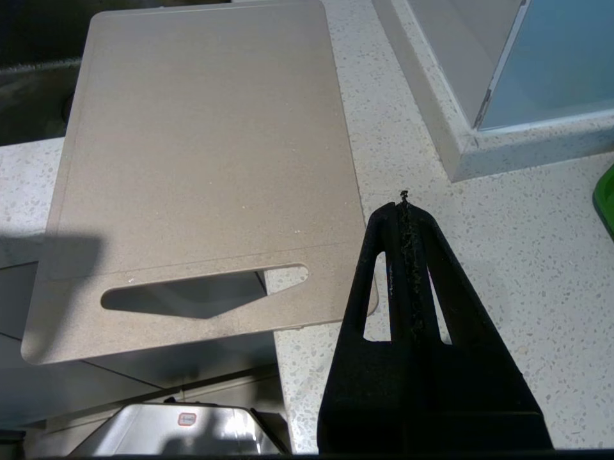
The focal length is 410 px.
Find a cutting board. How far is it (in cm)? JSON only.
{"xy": [208, 181], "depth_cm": 34.6}
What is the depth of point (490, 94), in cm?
29.4
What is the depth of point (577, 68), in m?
0.291
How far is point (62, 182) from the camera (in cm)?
34.5
